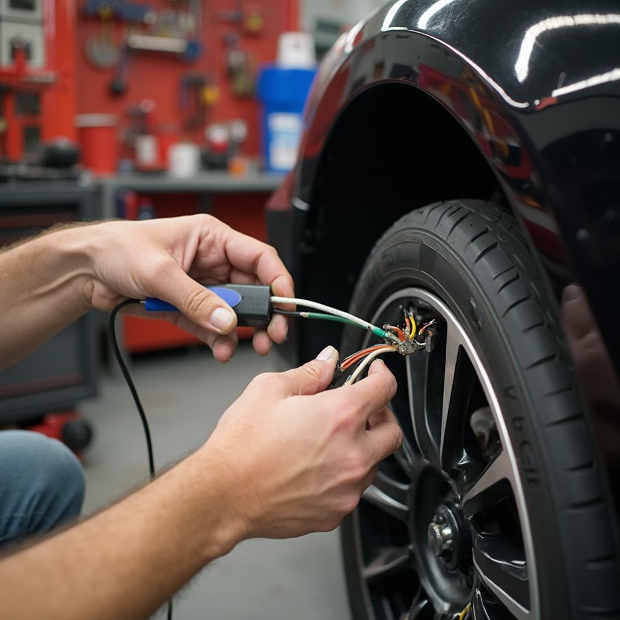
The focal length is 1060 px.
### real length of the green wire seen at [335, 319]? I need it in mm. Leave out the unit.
116

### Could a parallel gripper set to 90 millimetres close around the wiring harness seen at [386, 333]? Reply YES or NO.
YES

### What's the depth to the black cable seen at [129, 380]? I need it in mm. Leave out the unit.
1127

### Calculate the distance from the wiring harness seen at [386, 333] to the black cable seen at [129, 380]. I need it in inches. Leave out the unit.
12

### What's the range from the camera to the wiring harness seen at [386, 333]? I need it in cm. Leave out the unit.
99

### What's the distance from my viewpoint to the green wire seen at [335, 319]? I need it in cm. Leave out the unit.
103

